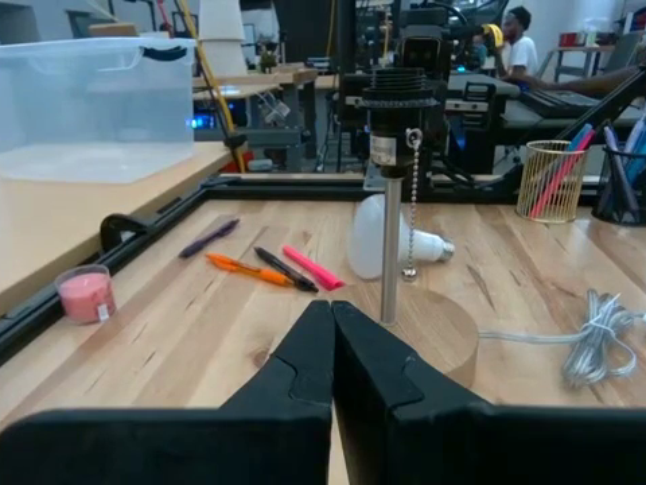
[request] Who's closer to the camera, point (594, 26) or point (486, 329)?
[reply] Point (486, 329), it seems.
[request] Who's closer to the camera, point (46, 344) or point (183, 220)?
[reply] Point (46, 344), it seems.
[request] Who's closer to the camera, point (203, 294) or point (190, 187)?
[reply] Point (203, 294), it seems.
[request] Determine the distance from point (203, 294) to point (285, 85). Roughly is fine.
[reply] approx 2026 millimeters
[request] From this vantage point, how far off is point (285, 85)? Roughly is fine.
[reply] Somewhere near 2287 millimeters.
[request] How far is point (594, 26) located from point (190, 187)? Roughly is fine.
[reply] They're about 3944 millimeters apart.
